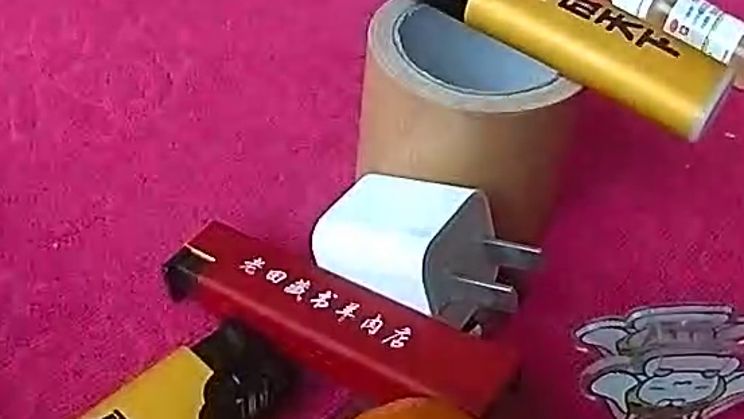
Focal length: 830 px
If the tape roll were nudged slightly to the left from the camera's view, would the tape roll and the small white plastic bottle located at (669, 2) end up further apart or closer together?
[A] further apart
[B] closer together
A
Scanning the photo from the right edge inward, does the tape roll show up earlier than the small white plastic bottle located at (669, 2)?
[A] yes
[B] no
B
